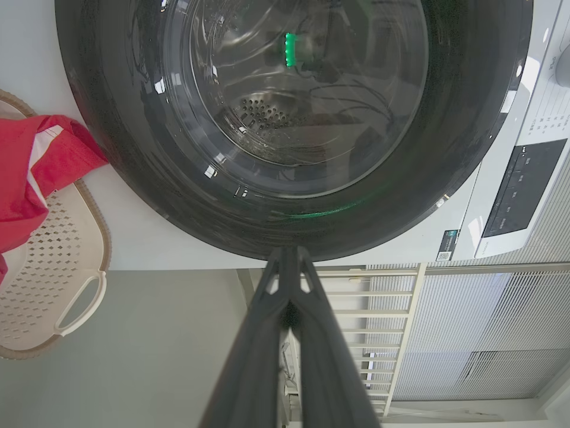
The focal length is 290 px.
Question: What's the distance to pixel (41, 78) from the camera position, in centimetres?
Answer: It's 33.9 cm away.

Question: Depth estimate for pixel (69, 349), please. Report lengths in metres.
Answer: Somewhere near 0.543 m.

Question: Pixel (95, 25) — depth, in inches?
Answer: Roughly 10.8 in from the viewpoint.

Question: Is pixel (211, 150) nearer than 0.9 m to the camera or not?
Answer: yes

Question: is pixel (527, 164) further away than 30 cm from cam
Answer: yes

